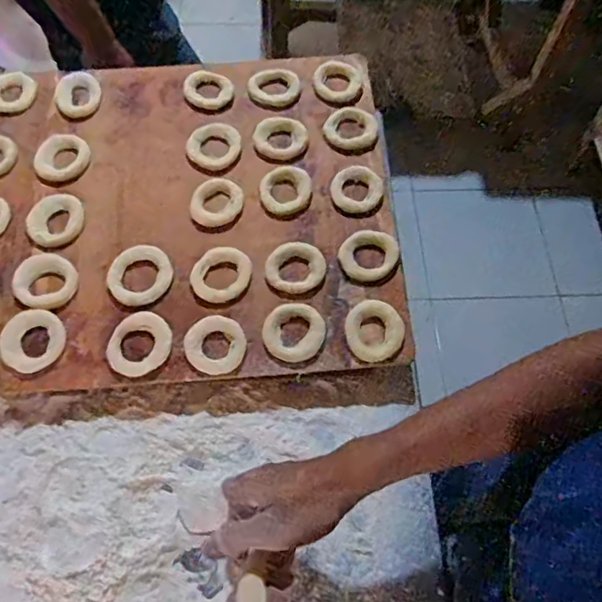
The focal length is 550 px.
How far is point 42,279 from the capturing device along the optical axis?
58.1cm

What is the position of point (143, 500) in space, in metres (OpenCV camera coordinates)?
(-0.151, 0.191, 0.522)

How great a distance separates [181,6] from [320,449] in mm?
2607

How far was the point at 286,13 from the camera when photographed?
1783 millimetres

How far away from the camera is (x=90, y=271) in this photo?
595 millimetres

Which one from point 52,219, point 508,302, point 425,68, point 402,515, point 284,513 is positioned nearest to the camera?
point 284,513

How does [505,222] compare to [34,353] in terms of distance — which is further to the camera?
[505,222]

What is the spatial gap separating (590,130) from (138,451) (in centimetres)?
163.2

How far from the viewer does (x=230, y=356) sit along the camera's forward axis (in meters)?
0.55

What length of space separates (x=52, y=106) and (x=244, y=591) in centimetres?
59.9

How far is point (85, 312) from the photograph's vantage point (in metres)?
0.57

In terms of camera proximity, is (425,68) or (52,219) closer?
(52,219)

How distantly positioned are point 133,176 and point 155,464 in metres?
0.34

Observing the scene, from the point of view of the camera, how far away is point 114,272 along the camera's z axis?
0.57 meters

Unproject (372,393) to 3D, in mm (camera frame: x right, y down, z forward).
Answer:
(76, 98, 577)

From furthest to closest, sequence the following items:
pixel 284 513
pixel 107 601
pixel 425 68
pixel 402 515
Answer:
pixel 425 68
pixel 402 515
pixel 107 601
pixel 284 513

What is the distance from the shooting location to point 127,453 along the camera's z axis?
541mm

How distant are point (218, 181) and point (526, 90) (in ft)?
4.78

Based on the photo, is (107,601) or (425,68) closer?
(107,601)

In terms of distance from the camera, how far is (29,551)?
19.30 inches

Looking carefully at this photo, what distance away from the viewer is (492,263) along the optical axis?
183.7 centimetres

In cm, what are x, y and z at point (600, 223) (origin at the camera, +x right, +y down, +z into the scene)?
(95.0, -24.5, 172.9)

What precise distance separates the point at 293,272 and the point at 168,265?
0.14 metres
